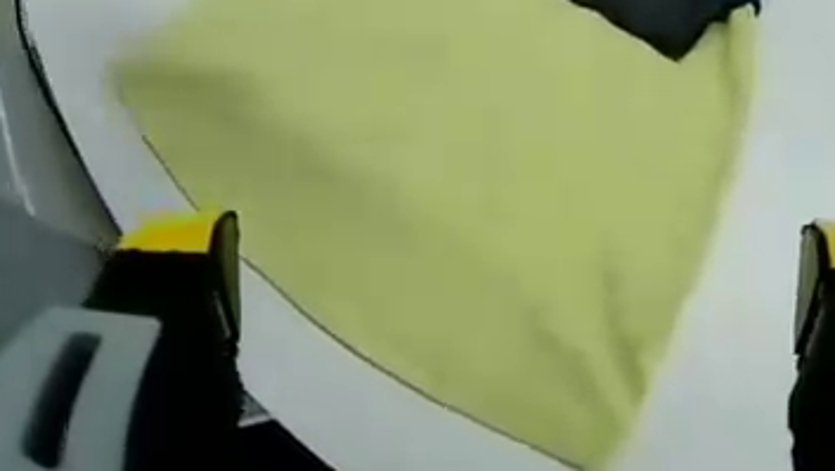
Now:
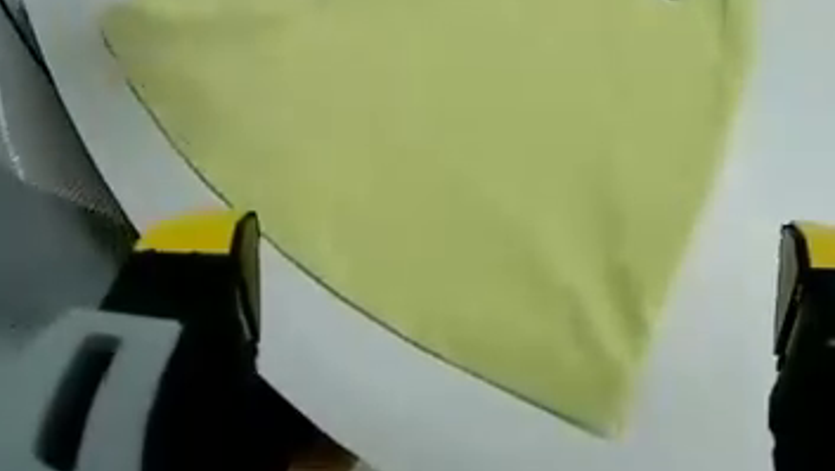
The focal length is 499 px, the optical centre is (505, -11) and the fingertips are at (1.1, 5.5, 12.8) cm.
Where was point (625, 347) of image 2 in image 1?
[624, 396]
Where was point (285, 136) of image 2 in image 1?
[295, 192]
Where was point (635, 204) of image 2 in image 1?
[634, 265]
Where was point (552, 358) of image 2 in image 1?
[554, 407]
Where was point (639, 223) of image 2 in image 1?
[638, 283]
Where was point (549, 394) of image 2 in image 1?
[552, 441]
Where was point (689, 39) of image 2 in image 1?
[691, 104]
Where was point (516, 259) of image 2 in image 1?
[521, 317]
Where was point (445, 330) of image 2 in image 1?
[453, 382]
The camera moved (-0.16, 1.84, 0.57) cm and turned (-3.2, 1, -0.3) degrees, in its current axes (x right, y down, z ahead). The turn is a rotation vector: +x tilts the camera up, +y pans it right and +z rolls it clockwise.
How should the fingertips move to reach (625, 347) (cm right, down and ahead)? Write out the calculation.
Same point in image 1: (624, 396)
Lens distortion: too large to triangulate
Depth by eye ≈ 14.2 cm
Right of the camera ≈ 4.3 cm
Down from the camera ≈ 12.9 cm
From the fingertips = (right, down, depth) − fingertips = (4.3, 12.9, 14.2) − (1.1, 5.5, 12.8) = (3.2, 7.4, 1.4) cm
Would the fingertips close on that exact spot? no
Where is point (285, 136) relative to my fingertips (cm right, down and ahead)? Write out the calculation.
Same point in image 1: (295, 192)
Lens distortion: too large to triangulate
Depth by eye ≈ 21.0 cm
Right of the camera ≈ -10.3 cm
Down from the camera ≈ 6.8 cm
From the fingertips = (right, down, depth) − fingertips = (-10.3, 6.8, 21.0) − (1.1, 5.5, 12.8) = (-11.4, 1.3, 8.2) cm
Would the fingertips close on that exact spot? no
